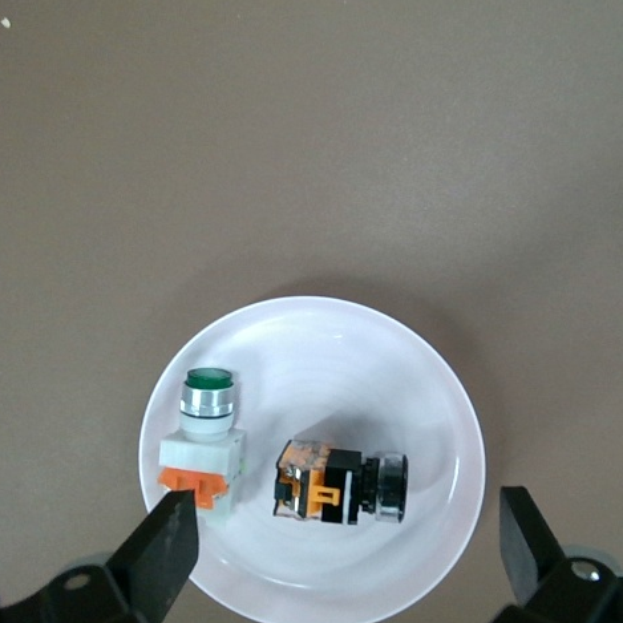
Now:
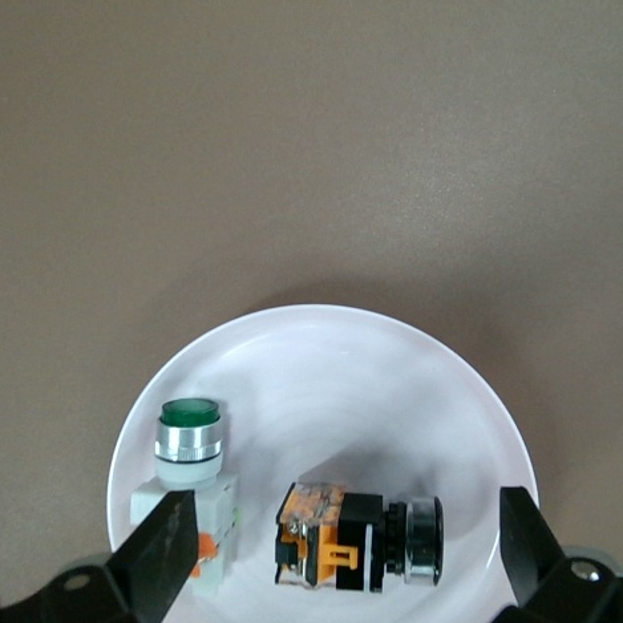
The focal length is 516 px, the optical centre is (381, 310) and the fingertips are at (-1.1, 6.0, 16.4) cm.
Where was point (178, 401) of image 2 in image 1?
[200, 369]
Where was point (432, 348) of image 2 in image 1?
[408, 337]
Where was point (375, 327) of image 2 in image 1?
[363, 317]
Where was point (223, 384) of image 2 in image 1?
[236, 358]
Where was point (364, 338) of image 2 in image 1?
[353, 325]
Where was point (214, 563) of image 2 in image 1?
[224, 500]
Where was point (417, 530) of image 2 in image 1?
[387, 479]
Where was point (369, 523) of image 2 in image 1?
[349, 470]
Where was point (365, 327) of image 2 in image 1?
[355, 317]
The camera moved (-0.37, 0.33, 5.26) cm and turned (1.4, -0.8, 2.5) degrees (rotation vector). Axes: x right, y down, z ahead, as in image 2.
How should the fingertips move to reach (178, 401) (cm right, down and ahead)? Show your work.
Match in image 1: (200, 369)
Lens distortion: small
With the camera's turn undone = (200, 369) rotated by (-1.4, 0.8, -2.5) degrees = (210, 389)
Parallax in x = 210 - 178 = 32 px
Pixels from centre = 210 - 381 = -171 px
Depth = (focal length * move right - pixels from centre * move ahead) / parallax = (516 * (-0.37) - (-171) * 5.26) / 32 = (-190.92 - (-899.46)) / 32 = 708.54 / 32 = 22.1 cm
Right of the camera = (x - centre x) * depth / focal length = (178 - 381) * 22.1 / 516 = -8.7 cm
Down from the camera = (y - centre y) * depth / focal length = (401 - 310) * 22.1 / 516 = 3.9 cm
Offset = (right, down, depth) - fingertips = (-8.7, 3.9, 22.1) - (-1.1, 6.0, 16.4) = (-7.6, -2.1, 5.7) cm
Between the fingers? no
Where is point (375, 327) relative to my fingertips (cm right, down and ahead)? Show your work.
Match in image 1: (363, 317)
Lens distortion: small
With the camera's turn undone = (363, 317) rotated by (-1.4, 0.8, -2.5) degrees = (371, 330)
Parallax in x = 371 - 375 = -4 px, too small to triangulate
Estimated depth ≈ 21.9 cm
Right of the camera = (x - centre x) * depth / focal length = (375 - 381) * 21.9 / 516 = -0.3 cm
Down from the camera = (y - centre y) * depth / focal length = (327 - 310) * 21.9 / 516 = 0.7 cm
Offset = (right, down, depth) - fingertips = (-0.3, 0.7, 21.9) - (-1.1, 6.0, 16.4) = (0.8, -5.3, 5.5) cm
Between the fingers? no
